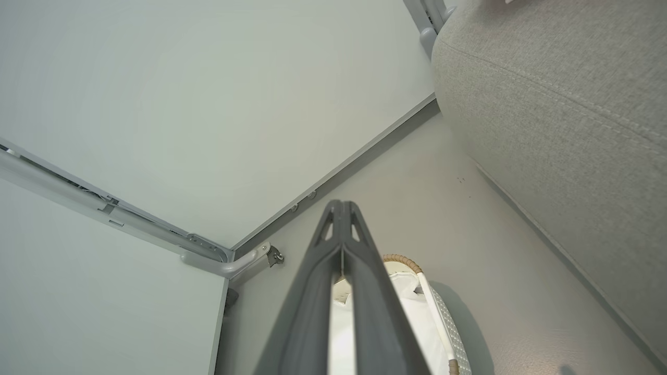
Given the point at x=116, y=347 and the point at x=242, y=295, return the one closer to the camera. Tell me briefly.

Going with the point at x=116, y=347.

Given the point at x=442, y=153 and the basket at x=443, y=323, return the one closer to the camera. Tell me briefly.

Going with the basket at x=443, y=323.

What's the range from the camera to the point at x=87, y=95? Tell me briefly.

The camera is 584 millimetres from the point at x=87, y=95.

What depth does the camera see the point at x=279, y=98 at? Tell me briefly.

Close to 666 millimetres.

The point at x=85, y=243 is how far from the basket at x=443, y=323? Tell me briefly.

It's about 850 millimetres.

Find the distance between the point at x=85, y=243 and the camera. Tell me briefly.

It's 629 millimetres away.

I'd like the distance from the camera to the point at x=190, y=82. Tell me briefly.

Maybe 610 millimetres.

